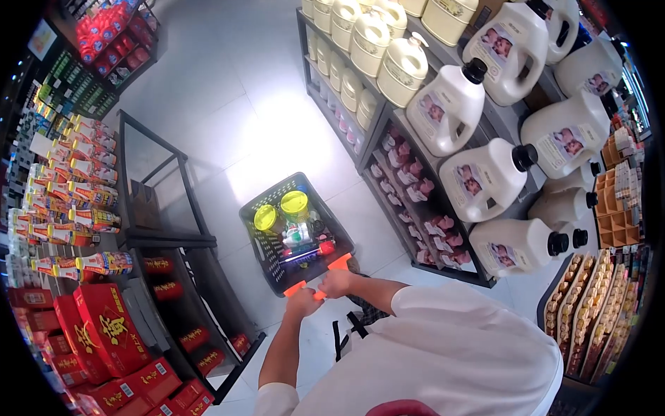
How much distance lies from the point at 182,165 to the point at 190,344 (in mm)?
1315

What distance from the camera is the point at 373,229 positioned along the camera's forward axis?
1477 millimetres

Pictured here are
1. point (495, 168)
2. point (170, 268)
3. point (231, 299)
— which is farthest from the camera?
point (231, 299)

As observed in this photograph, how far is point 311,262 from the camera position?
3.537 ft

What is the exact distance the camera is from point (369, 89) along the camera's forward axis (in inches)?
30.23

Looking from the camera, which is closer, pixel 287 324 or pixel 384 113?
pixel 287 324

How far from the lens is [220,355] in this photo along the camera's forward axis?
2.682 ft

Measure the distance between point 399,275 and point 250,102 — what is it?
180.0 centimetres

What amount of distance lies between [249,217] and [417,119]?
875mm

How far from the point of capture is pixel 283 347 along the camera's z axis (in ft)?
1.30

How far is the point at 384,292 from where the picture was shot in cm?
46.5

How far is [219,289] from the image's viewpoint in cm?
121.3

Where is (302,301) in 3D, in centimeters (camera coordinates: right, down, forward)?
(-8.2, 26.4, 57.0)

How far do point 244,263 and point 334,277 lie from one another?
1.05m

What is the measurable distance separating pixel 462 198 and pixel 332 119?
3.801ft

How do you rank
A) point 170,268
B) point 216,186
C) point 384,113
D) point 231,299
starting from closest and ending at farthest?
point 384,113 → point 170,268 → point 231,299 → point 216,186

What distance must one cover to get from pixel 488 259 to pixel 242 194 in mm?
1530

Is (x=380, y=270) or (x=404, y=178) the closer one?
(x=404, y=178)

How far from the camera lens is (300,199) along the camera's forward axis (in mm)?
1070

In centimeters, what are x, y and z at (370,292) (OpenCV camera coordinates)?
(9.5, 21.1, 51.1)

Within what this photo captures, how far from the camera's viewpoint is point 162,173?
1.42 metres

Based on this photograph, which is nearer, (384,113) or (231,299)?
(384,113)

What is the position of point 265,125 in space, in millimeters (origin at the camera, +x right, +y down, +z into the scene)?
(-533, -649, 1586)
